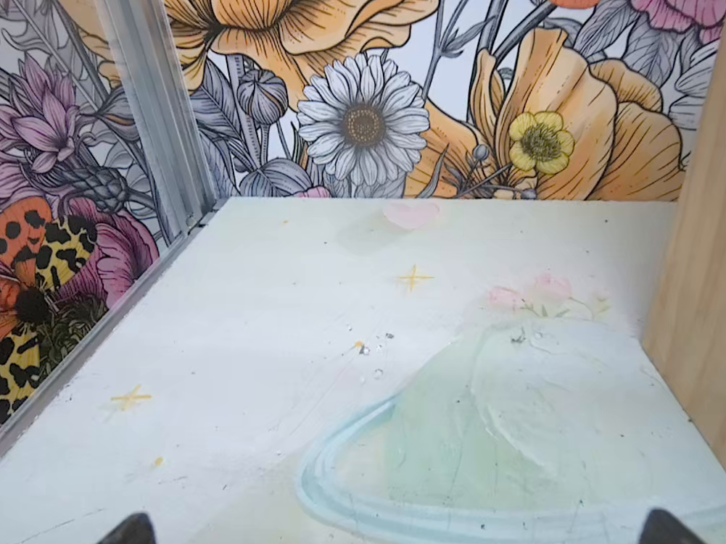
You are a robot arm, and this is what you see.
Along the viewing direction, how far away is point (671, 44)? [cm]
Answer: Roughly 37.8 cm.
Not the pixel distance, the real one: how far is point (671, 44) from point (154, 480)? [cm]
Answer: About 46.4 cm.
Which would the camera see as farther away: point (645, 462) or point (616, 366)?
Answer: My answer is point (616, 366).
What is the distance between the camera and point (324, 38)? [cm]
Answer: Roughly 44.0 cm from the viewpoint.
Can you estimate how far point (645, 462) is from point (616, 366)? [cm]
Answer: About 6.0 cm.
Which object, point (255, 536) or point (237, 193), has more distance to the camera?
Answer: Point (237, 193), I'd say.
how far away is point (154, 480) from the camera in this shot
[cm]
Answer: It's roughly 25.3 cm from the lens.
how far is it point (237, 193) to point (324, 38)
[cm]
Answer: approx 18.7 cm
